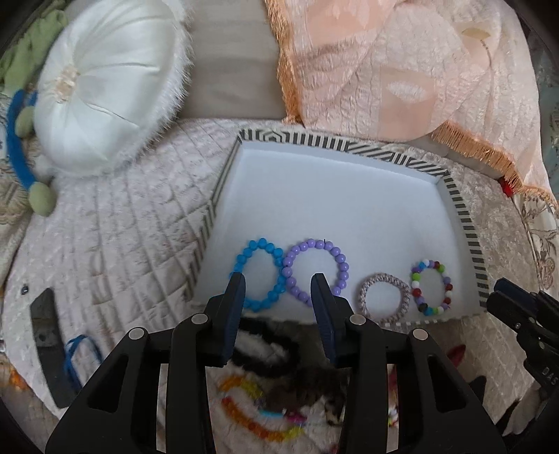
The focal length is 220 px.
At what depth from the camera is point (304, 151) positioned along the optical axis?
0.287 metres

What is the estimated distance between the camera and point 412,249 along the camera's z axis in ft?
0.727

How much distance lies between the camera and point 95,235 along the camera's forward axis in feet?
0.705

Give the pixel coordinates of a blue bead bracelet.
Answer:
[245,260]

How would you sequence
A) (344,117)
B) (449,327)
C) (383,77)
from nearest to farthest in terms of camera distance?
(449,327), (383,77), (344,117)

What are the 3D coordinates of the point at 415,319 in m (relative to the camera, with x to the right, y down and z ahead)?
(0.145, 0.094, 0.177)

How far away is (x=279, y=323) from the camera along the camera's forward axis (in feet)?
0.568

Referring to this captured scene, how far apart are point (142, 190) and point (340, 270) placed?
27.5 cm

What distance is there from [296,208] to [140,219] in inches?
7.67

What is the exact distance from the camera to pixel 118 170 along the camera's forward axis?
0.279 m

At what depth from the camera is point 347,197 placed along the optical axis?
0.840 ft

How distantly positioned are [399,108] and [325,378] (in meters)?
0.400

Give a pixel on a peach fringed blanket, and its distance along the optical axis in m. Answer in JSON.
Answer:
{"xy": [402, 70], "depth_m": 0.237}

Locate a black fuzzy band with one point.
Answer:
[266, 349]

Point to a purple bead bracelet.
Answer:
(329, 247)

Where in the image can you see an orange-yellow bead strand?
(255, 416)

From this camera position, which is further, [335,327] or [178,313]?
[178,313]

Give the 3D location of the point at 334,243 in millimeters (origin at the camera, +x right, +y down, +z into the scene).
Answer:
(61, 15, 222)

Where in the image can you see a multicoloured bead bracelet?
[433,286]

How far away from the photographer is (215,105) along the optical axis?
375mm

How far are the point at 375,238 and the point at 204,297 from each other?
0.191m

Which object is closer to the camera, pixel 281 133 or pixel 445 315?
pixel 445 315

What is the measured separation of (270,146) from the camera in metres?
0.287
